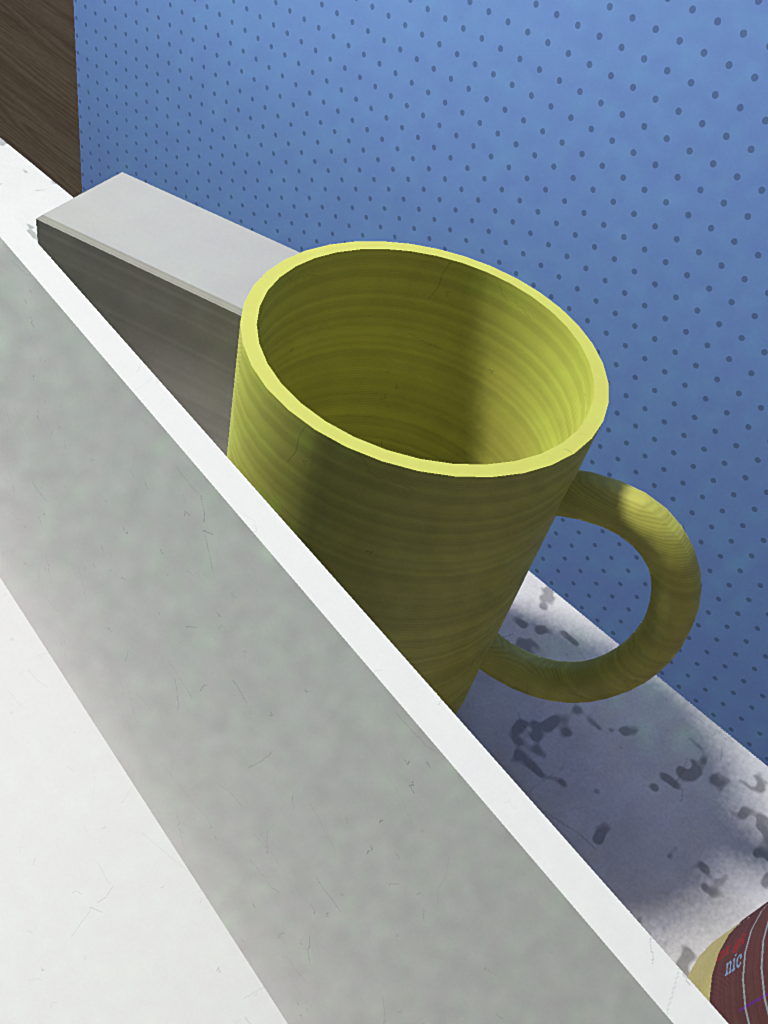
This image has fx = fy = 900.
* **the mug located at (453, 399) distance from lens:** 223 mm
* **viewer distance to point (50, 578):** 195 mm
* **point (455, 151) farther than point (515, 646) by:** 163 mm
